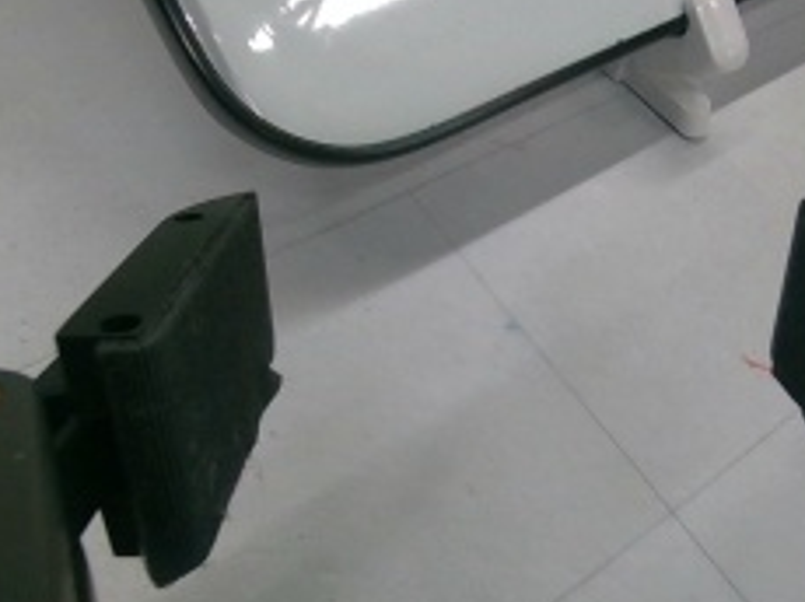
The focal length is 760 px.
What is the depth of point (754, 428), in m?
0.158
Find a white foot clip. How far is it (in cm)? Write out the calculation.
Pixel: (673, 68)
Endpoints: (654, 107), (741, 16)
Size in the image = √((741 - 654)² + (107 - 16)²) = 126 px
Actual size ≈ 3.1 cm
Distance = focal length · actual size / size in the image = 760 · 3.1 / 126 = 18.7 cm
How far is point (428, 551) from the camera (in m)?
0.136
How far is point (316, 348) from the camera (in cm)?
15.5
